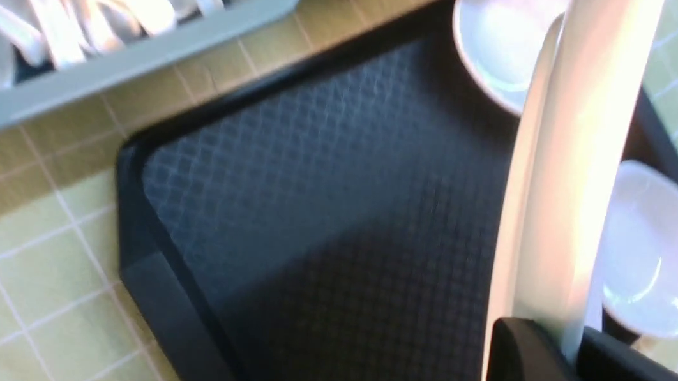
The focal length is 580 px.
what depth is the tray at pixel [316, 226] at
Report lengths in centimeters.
37.5

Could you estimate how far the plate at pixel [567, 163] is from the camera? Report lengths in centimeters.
10.8

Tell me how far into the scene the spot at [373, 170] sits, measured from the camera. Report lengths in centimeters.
40.3

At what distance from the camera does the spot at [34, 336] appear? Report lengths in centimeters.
29.5

